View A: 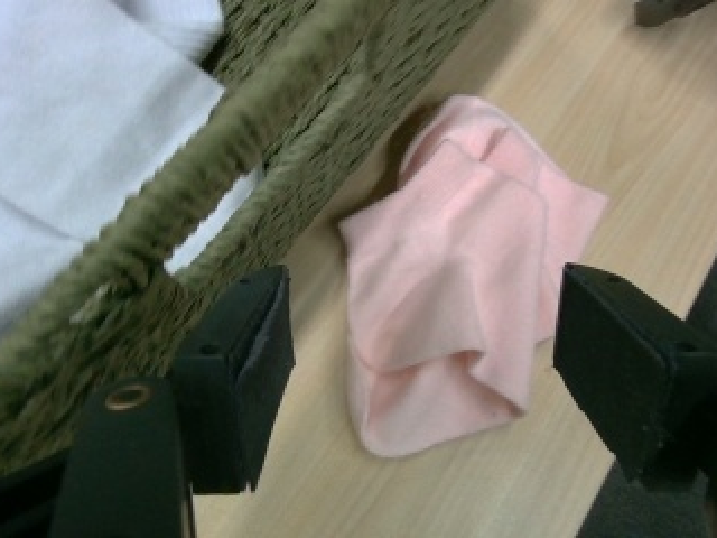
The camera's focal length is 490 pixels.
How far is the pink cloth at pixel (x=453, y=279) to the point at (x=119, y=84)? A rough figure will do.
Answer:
15 centimeters.
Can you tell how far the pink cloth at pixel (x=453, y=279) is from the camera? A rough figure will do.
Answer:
21 centimeters.
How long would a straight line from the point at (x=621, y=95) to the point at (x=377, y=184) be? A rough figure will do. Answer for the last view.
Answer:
15 centimeters.
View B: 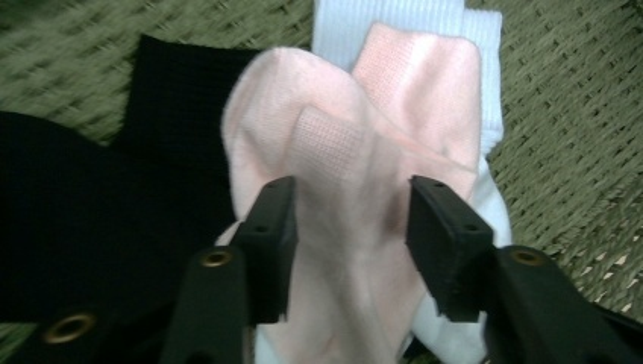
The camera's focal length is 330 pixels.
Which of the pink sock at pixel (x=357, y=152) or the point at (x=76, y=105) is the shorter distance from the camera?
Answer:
The pink sock at pixel (x=357, y=152).
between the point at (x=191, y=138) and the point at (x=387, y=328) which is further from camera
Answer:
The point at (x=191, y=138).
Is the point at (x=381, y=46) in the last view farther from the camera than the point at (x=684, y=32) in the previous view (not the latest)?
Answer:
No.
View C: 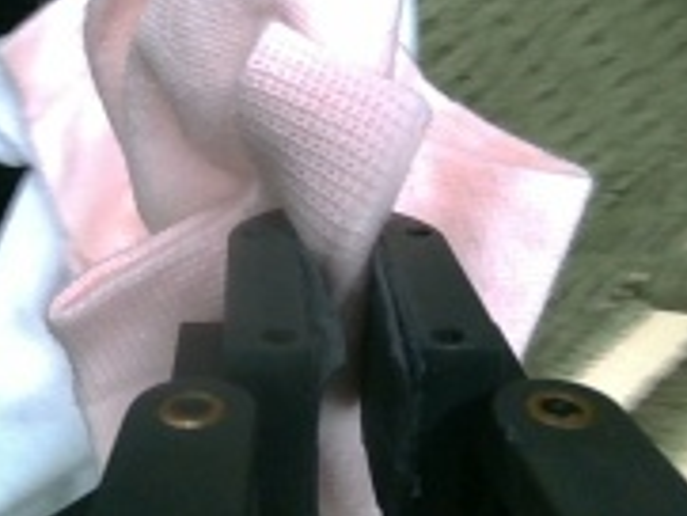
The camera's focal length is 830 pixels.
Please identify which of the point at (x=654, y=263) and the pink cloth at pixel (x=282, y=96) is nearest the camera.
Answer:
The pink cloth at pixel (x=282, y=96).
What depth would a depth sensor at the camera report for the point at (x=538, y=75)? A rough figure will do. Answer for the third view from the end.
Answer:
25 centimeters.
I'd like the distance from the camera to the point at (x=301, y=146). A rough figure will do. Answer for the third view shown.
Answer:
9 centimeters.
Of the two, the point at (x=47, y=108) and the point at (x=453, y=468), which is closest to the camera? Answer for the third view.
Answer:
The point at (x=453, y=468).
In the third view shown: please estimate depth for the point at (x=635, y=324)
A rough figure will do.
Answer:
20 centimeters.
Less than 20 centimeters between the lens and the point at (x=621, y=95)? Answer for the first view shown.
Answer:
No.
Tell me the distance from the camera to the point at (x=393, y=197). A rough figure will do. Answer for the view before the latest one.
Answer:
9 centimeters.
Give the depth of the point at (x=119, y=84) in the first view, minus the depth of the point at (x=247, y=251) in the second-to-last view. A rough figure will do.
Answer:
11 centimeters.
